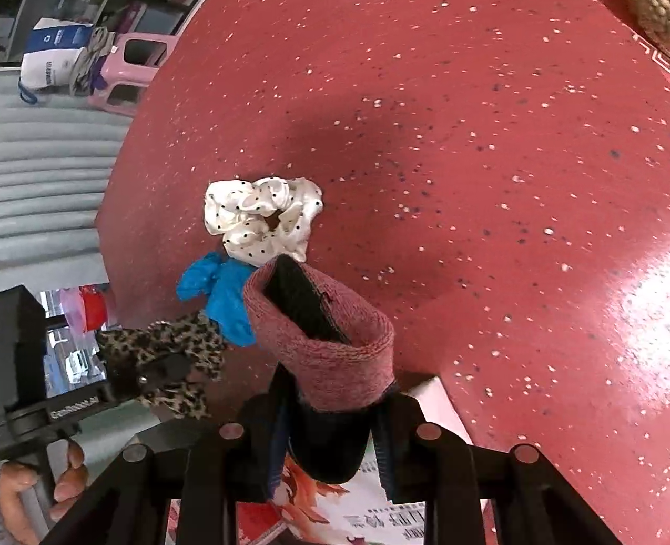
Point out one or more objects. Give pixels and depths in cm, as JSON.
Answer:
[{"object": "pink wristband", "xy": [327, 347], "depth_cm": 7.9}]

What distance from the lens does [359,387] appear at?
3.19 inches

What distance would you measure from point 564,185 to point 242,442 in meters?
0.18

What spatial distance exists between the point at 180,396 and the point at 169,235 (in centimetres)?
23.7

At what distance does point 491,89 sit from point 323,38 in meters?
0.14

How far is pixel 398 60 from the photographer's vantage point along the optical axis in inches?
7.02

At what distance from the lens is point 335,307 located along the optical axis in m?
0.10

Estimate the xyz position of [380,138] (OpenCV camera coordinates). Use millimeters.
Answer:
(29, -87, 195)

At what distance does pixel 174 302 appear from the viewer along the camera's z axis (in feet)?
1.23

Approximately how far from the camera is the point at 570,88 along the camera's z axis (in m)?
0.12

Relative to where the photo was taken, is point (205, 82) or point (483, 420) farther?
point (205, 82)

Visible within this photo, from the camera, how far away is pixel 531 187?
148mm

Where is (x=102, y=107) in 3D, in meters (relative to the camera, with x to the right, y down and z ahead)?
(-1.080, -0.789, 1.078)

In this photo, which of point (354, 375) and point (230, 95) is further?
point (230, 95)

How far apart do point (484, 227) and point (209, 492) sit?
0.570 feet

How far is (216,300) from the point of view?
0.707 ft

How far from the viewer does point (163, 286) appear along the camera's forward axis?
15.32 inches

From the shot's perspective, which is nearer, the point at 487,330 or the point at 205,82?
the point at 487,330
